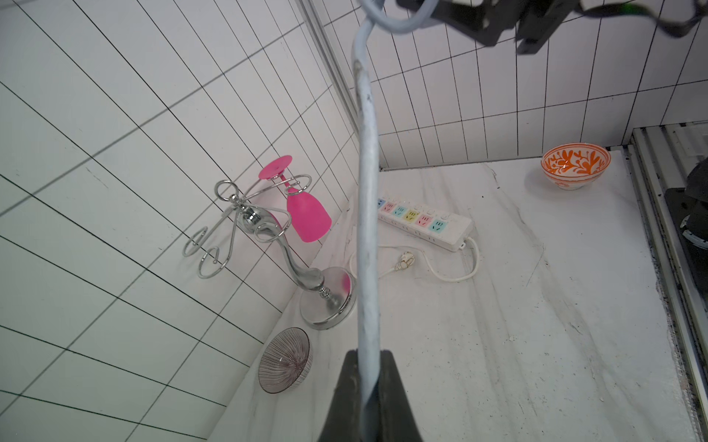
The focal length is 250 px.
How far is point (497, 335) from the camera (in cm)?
41.4
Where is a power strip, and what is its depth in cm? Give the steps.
Pixel: (443, 227)
Endpoints: (418, 237), (428, 206)
Size in the image = √((428 - 418)² + (237 - 206)²) = 33 px
Actual size ≈ 8.0 cm
Distance from the camera = focal length × actual size / size in the image = 250 × 8.0 / 33 = 60.6 cm
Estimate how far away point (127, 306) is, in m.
0.400
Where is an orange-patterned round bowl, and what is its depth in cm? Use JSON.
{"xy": [573, 163], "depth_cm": 54.5}
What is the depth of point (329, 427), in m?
0.062
